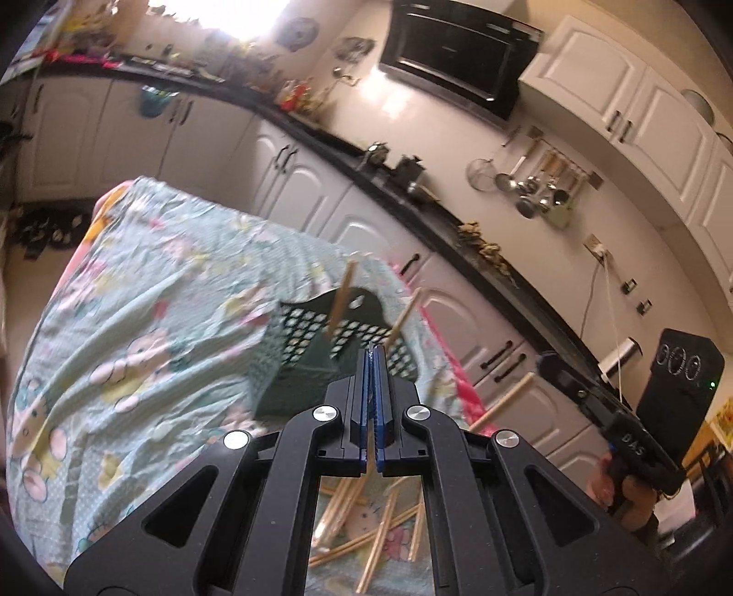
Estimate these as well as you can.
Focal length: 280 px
Please report the distance between the lens and the point at 554,254. A rough figure will do.

Around 109 centimeters.

Taking 57 centimeters as the threshold, is the basket at 292,367 beyond it from the camera? Reply YES or NO.

NO.

What's the distance to the point at 194,398 from the camera position? A rough figure will do.

Around 25 centimeters.

